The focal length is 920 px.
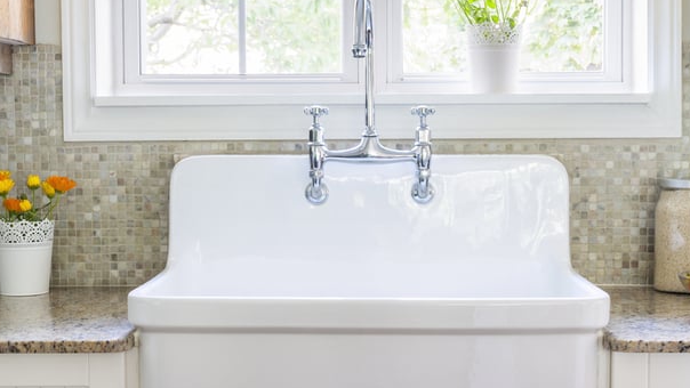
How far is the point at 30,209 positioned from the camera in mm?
2041

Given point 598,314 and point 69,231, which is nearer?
point 598,314

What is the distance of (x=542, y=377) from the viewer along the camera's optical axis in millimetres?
1570

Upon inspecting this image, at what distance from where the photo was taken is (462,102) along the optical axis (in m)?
2.09

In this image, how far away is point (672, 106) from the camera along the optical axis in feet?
6.84

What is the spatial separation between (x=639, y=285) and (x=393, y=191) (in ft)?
2.02

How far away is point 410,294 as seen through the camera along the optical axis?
2.02 metres

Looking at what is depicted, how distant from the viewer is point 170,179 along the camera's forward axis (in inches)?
81.5

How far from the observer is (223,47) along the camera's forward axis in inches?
89.3

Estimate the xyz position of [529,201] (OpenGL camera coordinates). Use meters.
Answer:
(0.41, -0.02, -2.03)

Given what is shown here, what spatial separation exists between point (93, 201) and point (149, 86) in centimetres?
32

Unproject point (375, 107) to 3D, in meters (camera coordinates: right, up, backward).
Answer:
(0.07, 0.20, -2.11)

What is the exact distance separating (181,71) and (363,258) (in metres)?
0.67

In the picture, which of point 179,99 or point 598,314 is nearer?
point 598,314

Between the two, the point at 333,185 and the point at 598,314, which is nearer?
the point at 598,314

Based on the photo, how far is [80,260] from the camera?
84.9 inches

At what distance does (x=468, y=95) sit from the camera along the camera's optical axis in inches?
82.2

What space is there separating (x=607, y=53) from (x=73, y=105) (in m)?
1.27

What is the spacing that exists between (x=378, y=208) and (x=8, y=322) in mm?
793

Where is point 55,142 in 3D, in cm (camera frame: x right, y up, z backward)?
(-67, 12, -215)

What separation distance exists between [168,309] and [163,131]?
0.66m
